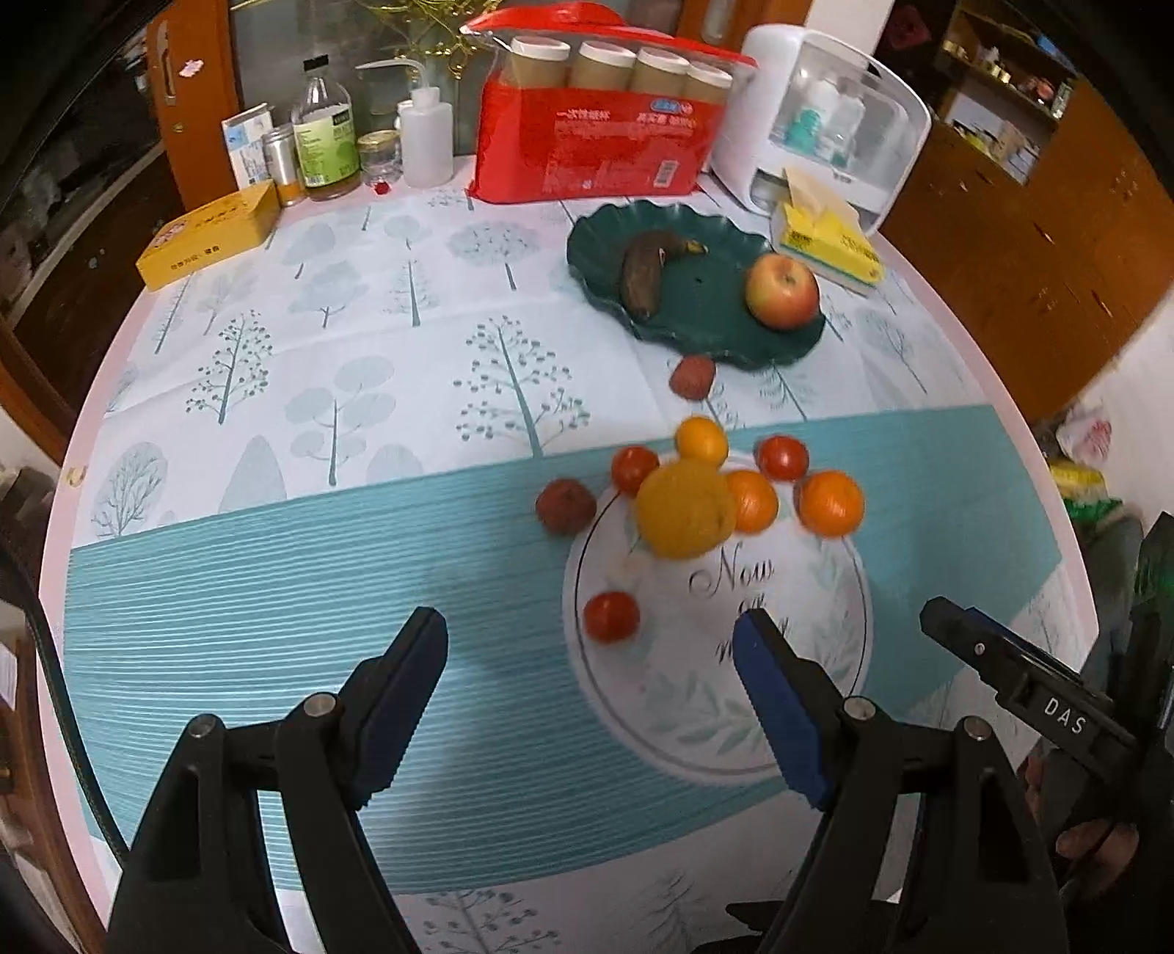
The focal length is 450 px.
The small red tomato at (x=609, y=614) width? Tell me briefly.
My estimate is 2.8 centimetres.
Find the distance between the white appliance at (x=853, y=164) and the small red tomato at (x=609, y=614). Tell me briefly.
Estimated: 63.5 centimetres.
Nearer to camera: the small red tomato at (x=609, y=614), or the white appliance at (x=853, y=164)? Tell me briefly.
The small red tomato is closer to the camera.
